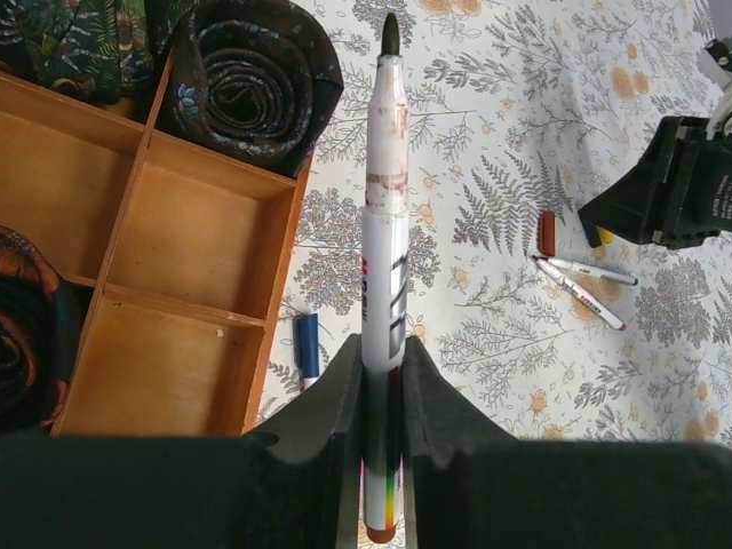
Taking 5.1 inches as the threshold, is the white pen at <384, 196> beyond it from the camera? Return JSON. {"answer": false}
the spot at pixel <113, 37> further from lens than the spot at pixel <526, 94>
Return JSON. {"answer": false}
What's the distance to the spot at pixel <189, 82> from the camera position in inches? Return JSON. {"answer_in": 10.1}
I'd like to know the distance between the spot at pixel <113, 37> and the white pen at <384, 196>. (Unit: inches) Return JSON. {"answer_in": 8.7}
